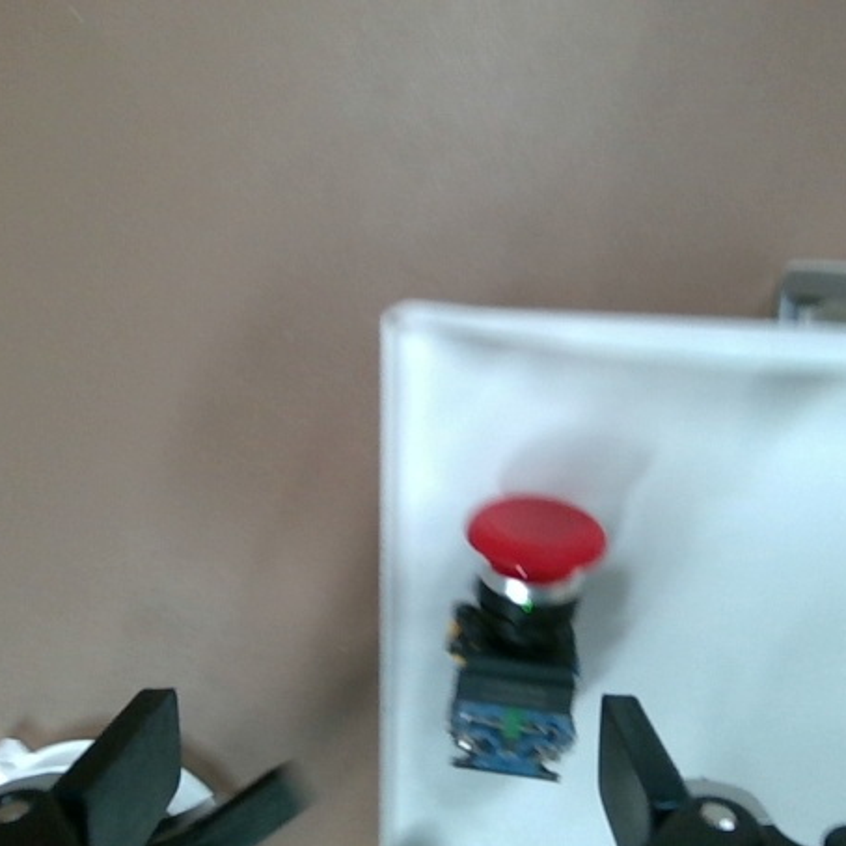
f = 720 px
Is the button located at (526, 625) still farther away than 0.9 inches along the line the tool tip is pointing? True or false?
True.
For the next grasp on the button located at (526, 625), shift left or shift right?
Right.
